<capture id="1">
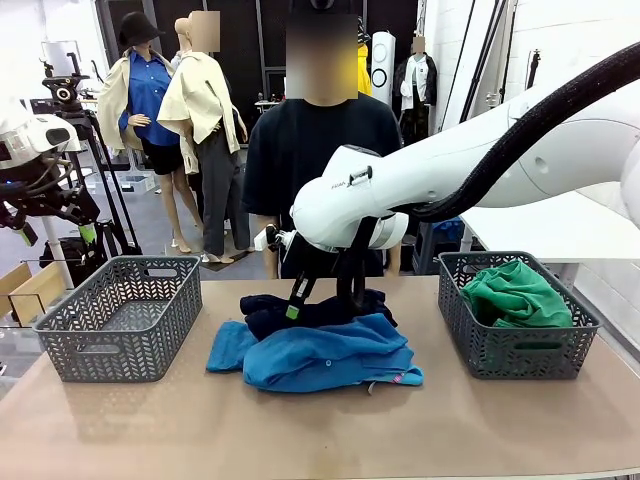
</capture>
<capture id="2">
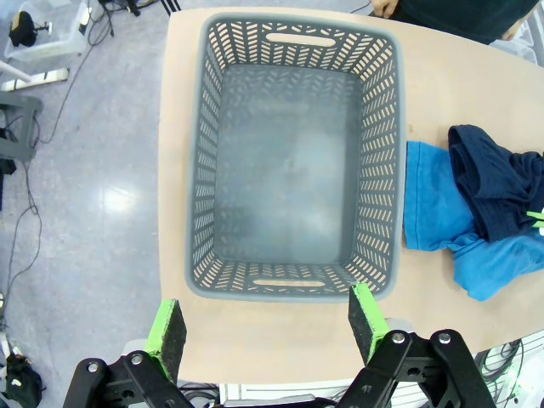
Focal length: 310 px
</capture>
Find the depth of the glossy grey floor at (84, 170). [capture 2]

1.26 m

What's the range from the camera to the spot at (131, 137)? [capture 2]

1.26 m

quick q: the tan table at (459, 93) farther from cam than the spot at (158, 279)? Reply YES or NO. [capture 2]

NO

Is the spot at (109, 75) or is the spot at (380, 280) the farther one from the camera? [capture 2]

the spot at (109, 75)

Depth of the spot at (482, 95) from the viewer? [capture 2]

0.43 m

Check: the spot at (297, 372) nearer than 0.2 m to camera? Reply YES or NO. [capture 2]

NO

